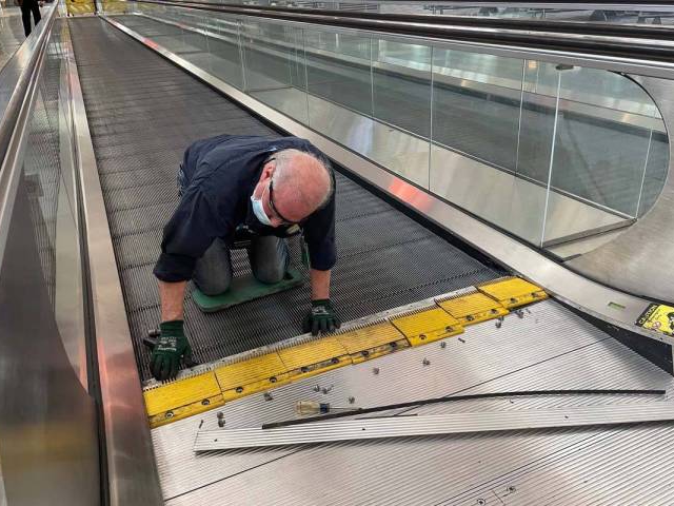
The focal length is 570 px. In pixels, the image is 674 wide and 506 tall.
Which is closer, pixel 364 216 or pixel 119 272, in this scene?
pixel 119 272

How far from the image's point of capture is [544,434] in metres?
2.01

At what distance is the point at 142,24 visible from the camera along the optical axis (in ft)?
55.4

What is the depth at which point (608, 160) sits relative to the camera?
12.7ft

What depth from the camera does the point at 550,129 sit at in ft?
11.0

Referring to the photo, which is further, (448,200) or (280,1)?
(280,1)

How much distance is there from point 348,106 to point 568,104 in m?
3.04

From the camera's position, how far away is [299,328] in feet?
8.99

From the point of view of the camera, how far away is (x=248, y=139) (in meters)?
2.64

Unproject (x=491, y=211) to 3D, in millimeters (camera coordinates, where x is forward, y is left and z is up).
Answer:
(3872, -1061, 286)

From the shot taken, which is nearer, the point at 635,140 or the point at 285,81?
the point at 635,140

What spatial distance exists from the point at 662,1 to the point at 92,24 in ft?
74.3

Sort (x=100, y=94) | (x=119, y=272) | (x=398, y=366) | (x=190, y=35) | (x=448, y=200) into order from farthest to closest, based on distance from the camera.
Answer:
(x=190, y=35)
(x=100, y=94)
(x=448, y=200)
(x=119, y=272)
(x=398, y=366)

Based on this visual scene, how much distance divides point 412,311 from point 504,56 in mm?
1349

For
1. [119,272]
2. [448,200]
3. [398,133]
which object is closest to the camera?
[119,272]

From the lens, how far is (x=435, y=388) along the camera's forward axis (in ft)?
7.44

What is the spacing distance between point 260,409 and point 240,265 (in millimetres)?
1369

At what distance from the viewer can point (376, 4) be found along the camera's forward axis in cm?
913

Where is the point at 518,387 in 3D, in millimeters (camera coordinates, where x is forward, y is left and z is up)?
(2249, -726, -537)

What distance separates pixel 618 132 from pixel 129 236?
10.9ft

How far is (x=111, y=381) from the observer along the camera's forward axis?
226 cm

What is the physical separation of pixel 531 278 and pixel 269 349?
1.44 m

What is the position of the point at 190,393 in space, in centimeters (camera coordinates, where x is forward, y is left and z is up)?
(227, 58, -56)
